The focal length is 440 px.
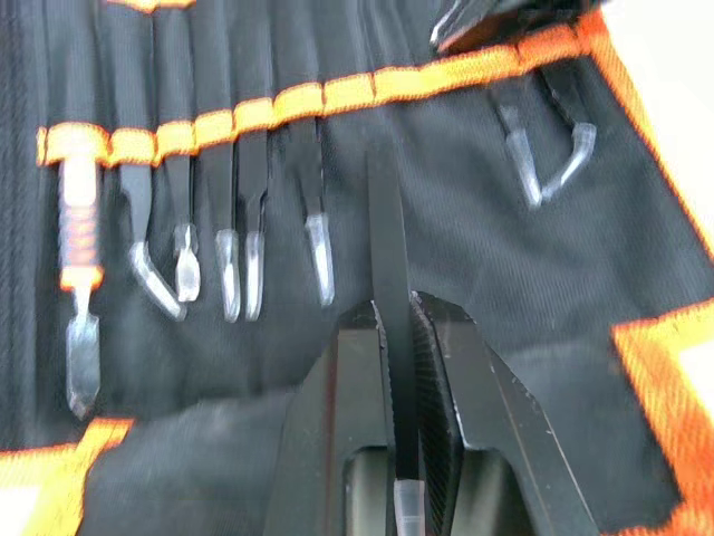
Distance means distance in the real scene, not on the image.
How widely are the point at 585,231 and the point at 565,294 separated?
1.9cm

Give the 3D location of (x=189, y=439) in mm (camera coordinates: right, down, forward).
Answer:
(-42, 42, 108)

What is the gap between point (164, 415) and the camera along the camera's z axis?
0.372ft

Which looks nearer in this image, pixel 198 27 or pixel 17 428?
pixel 17 428

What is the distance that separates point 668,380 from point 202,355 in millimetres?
118

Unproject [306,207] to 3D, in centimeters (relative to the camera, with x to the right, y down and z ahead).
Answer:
(-1.4, -1.7, 12.3)

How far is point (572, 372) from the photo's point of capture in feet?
0.349

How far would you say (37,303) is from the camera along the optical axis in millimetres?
113

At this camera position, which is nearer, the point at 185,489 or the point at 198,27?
the point at 185,489

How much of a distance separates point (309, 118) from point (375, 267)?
0.183 feet

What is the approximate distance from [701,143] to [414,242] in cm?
8.3

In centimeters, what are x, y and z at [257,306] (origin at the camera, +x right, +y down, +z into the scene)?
(-2.7, 1.1, 12.0)

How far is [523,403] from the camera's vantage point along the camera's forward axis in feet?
0.208

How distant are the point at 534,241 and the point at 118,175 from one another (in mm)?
122

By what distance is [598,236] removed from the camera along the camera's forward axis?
0.380ft

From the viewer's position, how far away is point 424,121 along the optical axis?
13.2 centimetres

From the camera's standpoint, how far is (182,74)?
14.4 centimetres

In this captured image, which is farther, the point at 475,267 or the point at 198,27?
the point at 198,27

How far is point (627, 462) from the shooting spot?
99 millimetres

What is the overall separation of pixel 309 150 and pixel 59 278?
78 millimetres

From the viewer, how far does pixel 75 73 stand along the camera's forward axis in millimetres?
134
